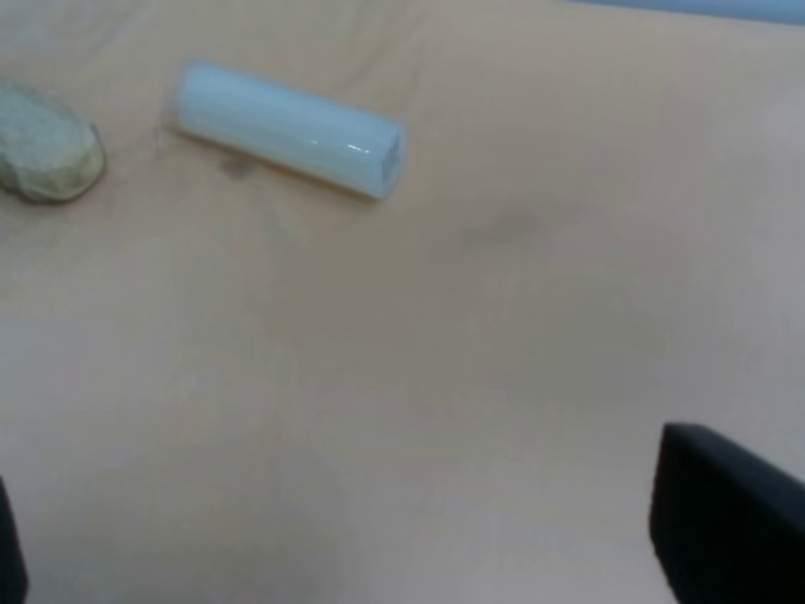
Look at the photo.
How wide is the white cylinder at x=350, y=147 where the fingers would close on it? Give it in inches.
Maybe 1.7 in.
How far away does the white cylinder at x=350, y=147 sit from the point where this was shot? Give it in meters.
The camera is 0.453 m from the white cylinder at x=350, y=147.
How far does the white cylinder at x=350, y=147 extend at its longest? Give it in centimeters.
Looks like 14.1 cm.
